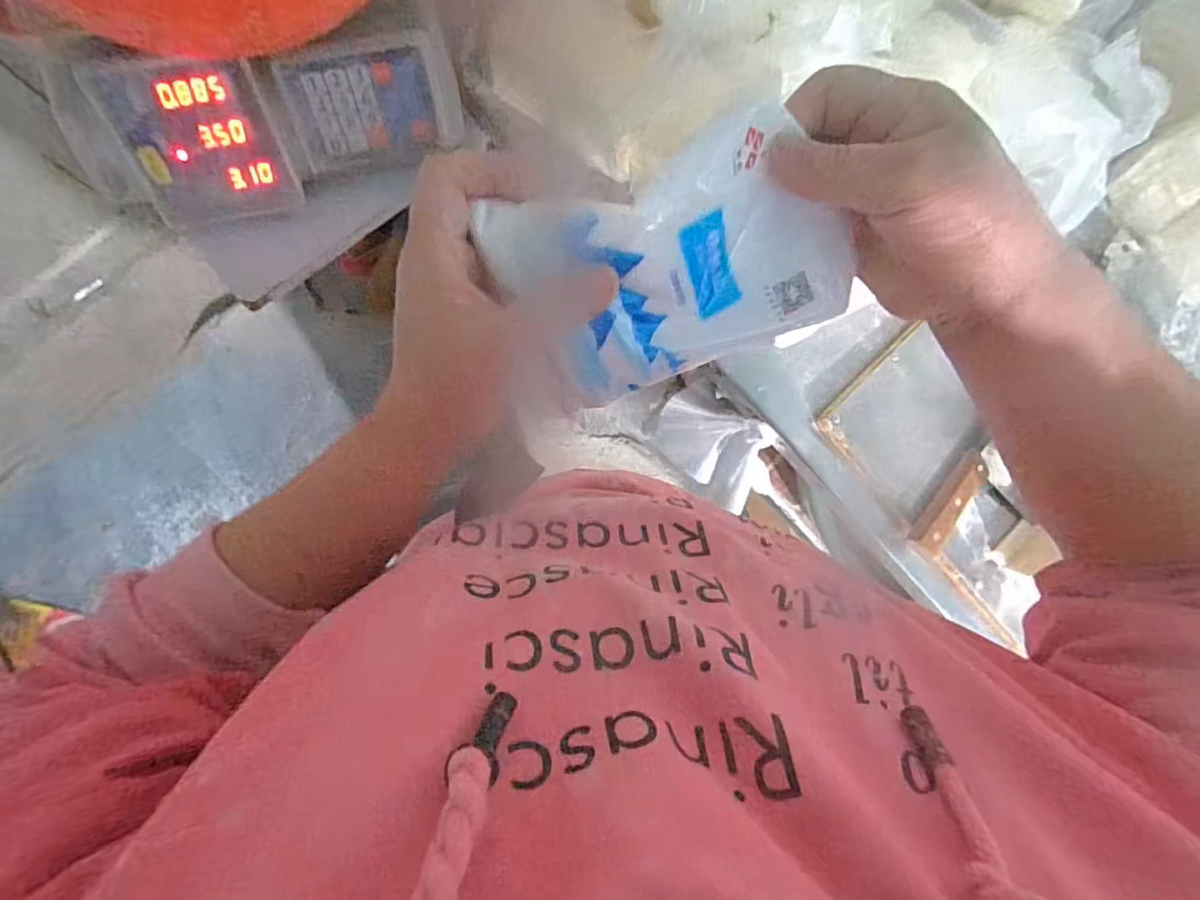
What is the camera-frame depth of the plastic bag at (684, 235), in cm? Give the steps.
Opposite edges: (475, 246), (796, 127)
Actual size across the view: about 15.1 cm
Size in the image = sqrt((796 - 475)^2 + (246 - 127)^2) = 342 px
Focal length: about 570 px
Distance = focal length * actual size / size in the image = 570 * 15.1 / 342 = 25.2 cm
